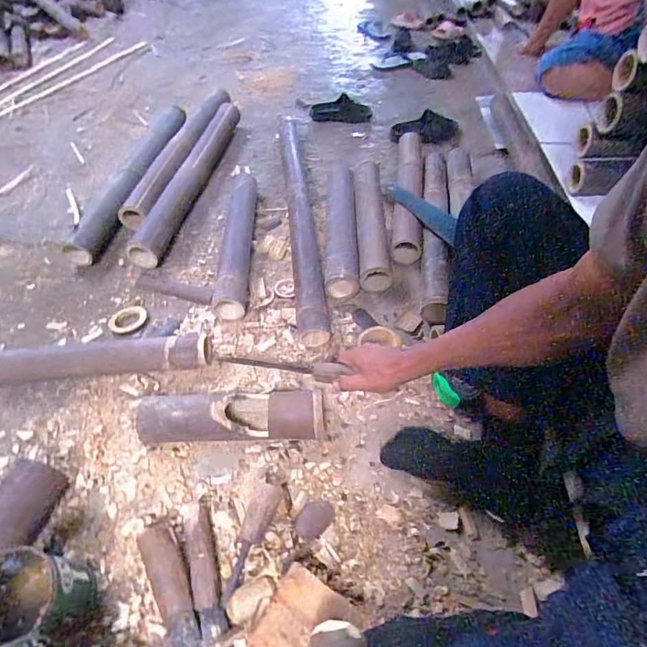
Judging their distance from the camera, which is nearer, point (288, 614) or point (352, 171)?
point (288, 614)

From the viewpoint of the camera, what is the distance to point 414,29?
1818mm

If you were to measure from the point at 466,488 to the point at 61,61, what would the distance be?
2.09m

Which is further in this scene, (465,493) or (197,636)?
(465,493)

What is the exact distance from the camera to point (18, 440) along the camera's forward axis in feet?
2.23

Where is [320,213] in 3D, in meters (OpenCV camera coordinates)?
(-0.010, -0.300, 1.092)

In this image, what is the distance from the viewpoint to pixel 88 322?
0.85 metres

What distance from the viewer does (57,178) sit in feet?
3.95

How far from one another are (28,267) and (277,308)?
62.5cm

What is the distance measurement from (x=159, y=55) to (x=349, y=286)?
1.48 m

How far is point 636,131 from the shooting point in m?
0.90

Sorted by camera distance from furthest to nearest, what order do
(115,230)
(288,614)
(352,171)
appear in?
(352,171) → (115,230) → (288,614)

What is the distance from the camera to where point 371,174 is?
1.17 meters

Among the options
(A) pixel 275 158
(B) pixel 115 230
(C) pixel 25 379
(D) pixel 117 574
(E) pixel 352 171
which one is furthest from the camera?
(A) pixel 275 158

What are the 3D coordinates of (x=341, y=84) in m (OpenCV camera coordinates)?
(0.072, -0.974, 1.631)

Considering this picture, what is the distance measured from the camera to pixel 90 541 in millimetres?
581

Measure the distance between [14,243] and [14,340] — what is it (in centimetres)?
34.9

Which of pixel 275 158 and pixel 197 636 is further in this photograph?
pixel 275 158

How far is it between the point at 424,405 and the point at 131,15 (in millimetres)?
2615

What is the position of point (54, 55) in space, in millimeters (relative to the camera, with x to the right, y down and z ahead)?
(-1146, -1143, 1688)

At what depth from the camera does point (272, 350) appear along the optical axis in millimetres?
802

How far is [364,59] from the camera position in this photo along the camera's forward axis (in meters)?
1.71

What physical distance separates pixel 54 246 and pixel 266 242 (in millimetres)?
535
